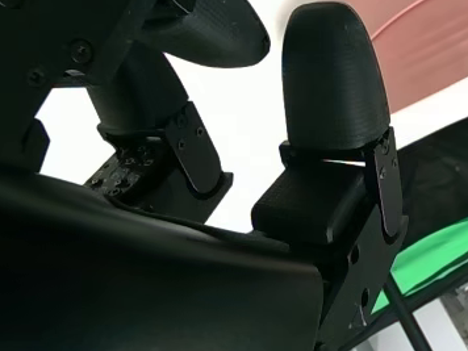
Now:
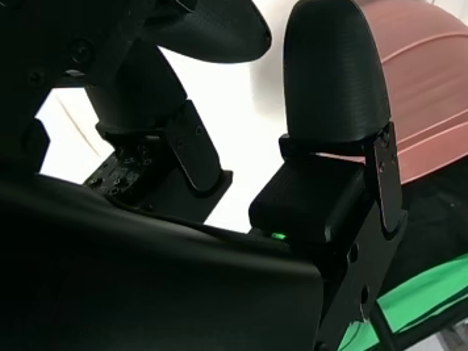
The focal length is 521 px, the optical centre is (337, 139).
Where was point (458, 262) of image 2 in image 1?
[463, 224]
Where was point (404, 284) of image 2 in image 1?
[411, 247]
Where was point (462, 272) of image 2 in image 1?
[466, 235]
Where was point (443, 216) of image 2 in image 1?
[448, 179]
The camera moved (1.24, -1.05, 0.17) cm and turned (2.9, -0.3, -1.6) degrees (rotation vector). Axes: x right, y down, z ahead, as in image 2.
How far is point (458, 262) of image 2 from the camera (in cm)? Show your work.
Same point in image 1: (463, 224)
Lens distortion: small
Corrected for the turn = (463, 224) rotated by (-2.9, 0.3, 1.6) degrees = (464, 255)
Shift in y = 255 − 262 = -7 px, too small to triangulate
Depth ≈ 83.6 cm
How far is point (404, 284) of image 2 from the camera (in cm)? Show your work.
Same point in image 1: (411, 247)
Lens distortion: small
Corrected for the turn = (411, 247) rotated by (-2.9, 0.3, 1.6) degrees = (411, 277)
Shift in x = 411 − 404 = 7 px, too small to triangulate
Depth ≈ 82.2 cm
